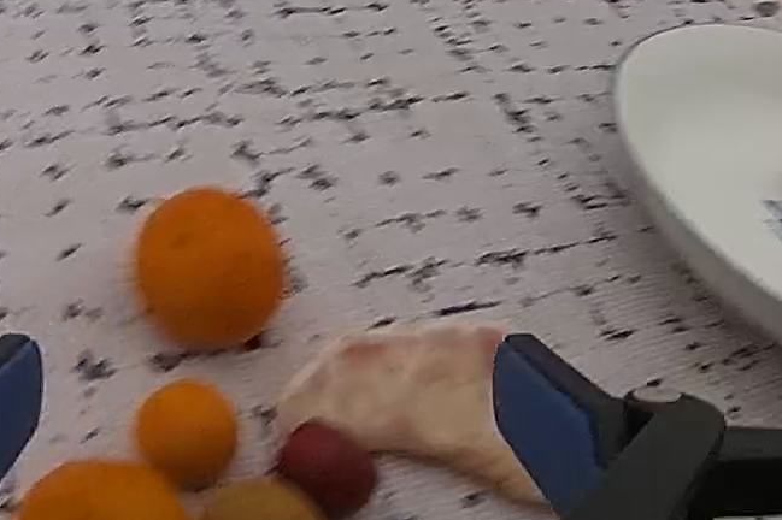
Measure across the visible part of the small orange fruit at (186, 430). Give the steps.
Real size ≈ 2.4 cm
Edge pixels: (147, 398), (228, 465)
Size in pixels = √((228 − 147)² + (465 − 398)²) = 105 px
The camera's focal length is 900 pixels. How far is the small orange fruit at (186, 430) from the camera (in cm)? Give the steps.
Depth = focal length × real size / size in pixels = 900 × 2.4 / 105 = 20.6 cm
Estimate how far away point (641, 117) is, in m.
0.30
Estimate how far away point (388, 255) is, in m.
0.27
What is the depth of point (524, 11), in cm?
41.8
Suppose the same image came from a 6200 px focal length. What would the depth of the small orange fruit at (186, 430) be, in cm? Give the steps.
Depth = focal length × real size / size in pixels = 6200 × 2.4 / 105 = 141.7 cm
